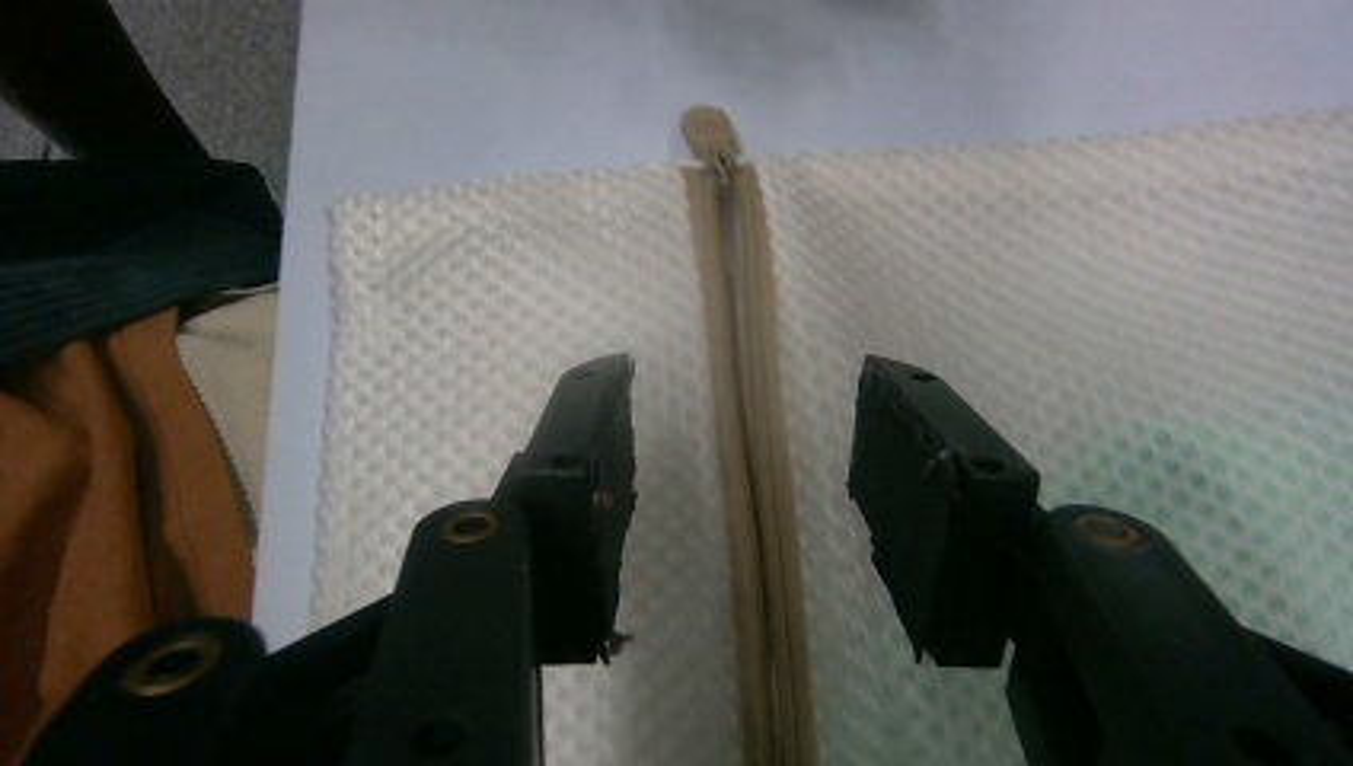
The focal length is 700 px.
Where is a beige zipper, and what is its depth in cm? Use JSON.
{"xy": [719, 186], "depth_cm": 14.7}
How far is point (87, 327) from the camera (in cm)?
21.2
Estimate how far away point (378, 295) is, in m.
0.142
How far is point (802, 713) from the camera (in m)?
0.117
